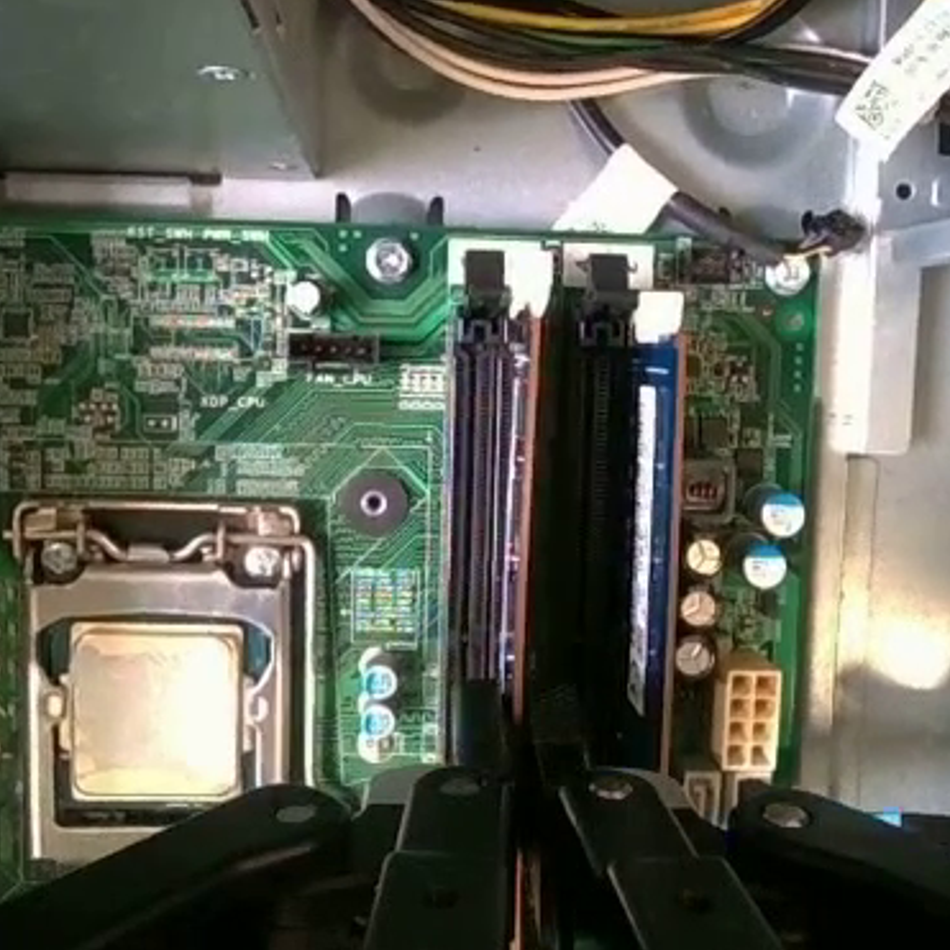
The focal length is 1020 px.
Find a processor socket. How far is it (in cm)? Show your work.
Pixel: (157, 667)
Edge pixels: (27, 683), (311, 669)
Size in the image = √((311 − 27)² + (683 − 669)²) = 284 px
True size ≈ 5.0 cm
Depth = focal length × true size ÷ size in the image = 1020 × 5.0 ÷ 284 = 18.0 cm
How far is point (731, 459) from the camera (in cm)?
18.3
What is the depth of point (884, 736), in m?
0.210
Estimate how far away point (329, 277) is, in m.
0.180
